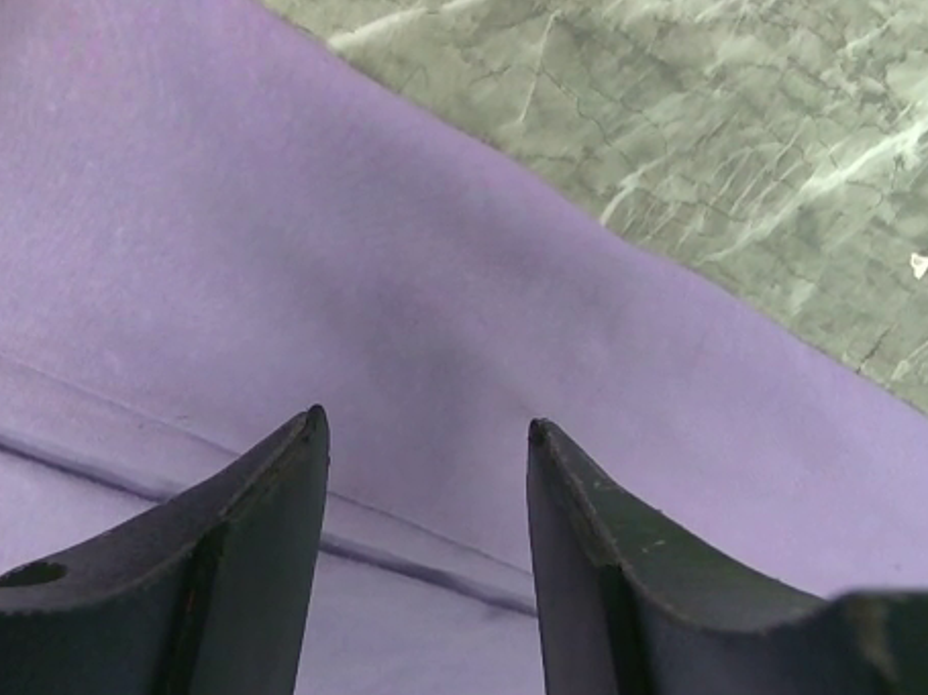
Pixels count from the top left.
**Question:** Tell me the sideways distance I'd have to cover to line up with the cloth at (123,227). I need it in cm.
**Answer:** Left by 7.0cm.

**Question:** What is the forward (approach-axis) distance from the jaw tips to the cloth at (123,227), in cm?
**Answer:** 5.0cm.

